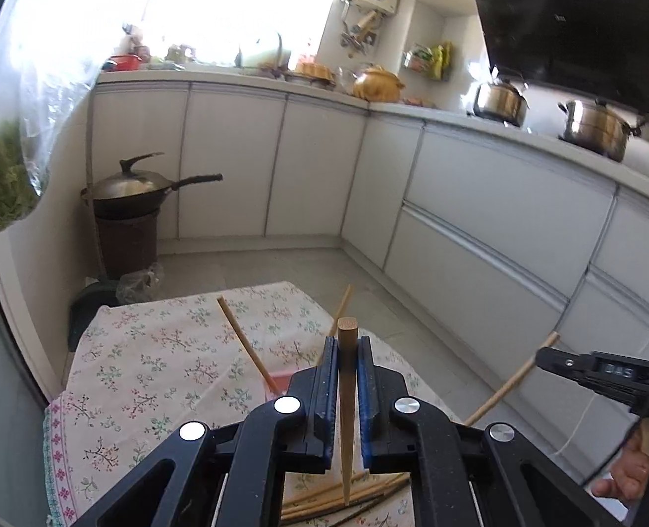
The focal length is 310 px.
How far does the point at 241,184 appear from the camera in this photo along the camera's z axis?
122.9cm

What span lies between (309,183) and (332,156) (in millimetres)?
162

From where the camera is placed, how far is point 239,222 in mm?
1312

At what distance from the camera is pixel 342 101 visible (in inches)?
47.74

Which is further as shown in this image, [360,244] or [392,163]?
[360,244]

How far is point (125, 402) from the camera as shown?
341 mm

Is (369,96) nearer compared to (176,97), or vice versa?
(176,97)

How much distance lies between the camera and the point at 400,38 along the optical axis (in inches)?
55.58

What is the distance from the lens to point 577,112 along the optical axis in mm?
645

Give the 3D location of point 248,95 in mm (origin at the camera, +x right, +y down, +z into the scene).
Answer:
(-310, -660, 1050)

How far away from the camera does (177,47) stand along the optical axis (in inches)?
47.53

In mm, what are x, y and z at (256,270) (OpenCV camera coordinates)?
(-291, 27, 1283)

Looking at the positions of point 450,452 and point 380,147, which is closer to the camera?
point 450,452

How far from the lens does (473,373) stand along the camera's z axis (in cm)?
90.5

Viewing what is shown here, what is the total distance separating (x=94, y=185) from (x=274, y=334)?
793 mm

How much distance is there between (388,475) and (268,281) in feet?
3.217

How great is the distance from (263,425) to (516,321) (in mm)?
879

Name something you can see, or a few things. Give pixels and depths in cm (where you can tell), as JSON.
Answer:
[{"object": "dark stand", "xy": [127, 244], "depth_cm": 86.0}, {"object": "basket", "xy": [278, 380], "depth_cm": 34.6}, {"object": "wooden chopstick", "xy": [348, 408]}]
